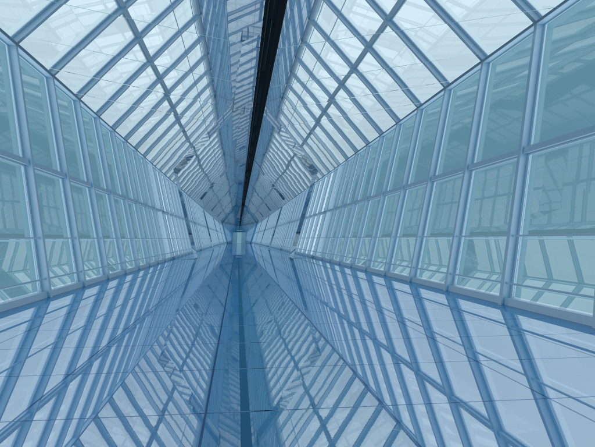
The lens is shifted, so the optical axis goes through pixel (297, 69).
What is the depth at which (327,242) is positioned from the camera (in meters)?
22.3

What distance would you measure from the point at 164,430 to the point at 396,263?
26176 mm

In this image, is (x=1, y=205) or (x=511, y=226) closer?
(x=511, y=226)

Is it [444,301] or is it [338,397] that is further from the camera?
[444,301]

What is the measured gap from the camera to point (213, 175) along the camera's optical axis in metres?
24.2

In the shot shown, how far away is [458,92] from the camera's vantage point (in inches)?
1504

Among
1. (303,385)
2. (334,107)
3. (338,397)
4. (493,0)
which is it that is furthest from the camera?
(334,107)

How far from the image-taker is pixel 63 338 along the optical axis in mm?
4778

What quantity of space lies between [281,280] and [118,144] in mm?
22610

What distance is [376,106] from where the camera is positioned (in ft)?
42.0

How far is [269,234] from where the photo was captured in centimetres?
6080

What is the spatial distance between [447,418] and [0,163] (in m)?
32.2

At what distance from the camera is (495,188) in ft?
111

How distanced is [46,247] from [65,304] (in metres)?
19.3

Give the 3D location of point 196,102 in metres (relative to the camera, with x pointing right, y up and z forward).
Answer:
(-2.27, -0.74, 11.09)

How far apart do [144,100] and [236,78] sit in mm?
4038

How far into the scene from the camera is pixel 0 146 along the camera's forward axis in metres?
29.9

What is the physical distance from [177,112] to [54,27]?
4.70m

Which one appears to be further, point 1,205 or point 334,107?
point 1,205

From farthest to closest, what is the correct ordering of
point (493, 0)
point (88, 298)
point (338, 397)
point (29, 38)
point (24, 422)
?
point (29, 38) > point (88, 298) > point (493, 0) > point (338, 397) > point (24, 422)

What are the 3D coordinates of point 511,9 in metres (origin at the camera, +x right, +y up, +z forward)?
(3.32, 0.95, 7.65)

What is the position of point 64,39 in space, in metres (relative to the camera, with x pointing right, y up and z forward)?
(-4.09, 0.53, 8.64)

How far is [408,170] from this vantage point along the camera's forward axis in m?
13.6
